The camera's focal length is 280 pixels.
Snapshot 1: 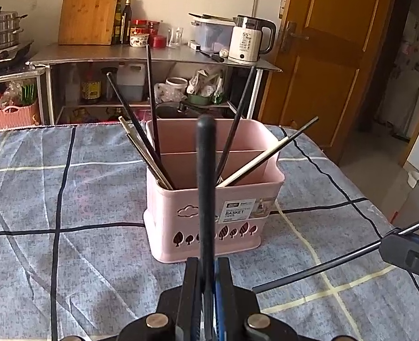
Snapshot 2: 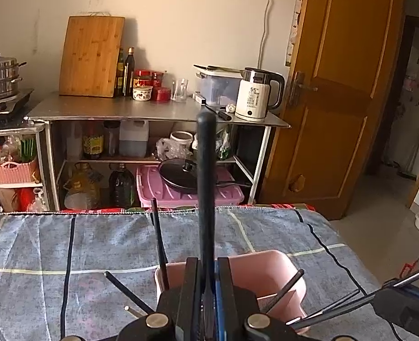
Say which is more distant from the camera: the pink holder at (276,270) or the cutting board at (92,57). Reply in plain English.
The cutting board is farther.
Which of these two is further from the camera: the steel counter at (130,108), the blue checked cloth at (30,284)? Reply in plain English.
I'd go with the steel counter.
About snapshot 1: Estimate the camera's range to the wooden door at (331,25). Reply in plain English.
I'd estimate 1.375 meters.
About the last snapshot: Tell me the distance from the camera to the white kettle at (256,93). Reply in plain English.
Roughly 1.235 meters.
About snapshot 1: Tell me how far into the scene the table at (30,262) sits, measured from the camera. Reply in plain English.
I'd say 0.276 meters.
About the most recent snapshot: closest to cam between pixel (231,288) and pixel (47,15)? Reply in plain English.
It's pixel (231,288).
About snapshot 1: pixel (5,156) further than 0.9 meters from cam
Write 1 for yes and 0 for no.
0
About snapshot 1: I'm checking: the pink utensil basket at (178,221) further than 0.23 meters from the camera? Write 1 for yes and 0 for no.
1
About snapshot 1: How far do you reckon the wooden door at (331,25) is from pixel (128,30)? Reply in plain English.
About 1.162 meters, straight-line.
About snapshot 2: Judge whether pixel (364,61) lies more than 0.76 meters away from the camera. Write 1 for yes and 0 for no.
1
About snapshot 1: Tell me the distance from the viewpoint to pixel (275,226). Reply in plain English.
It's roughly 0.406 meters from the lens.
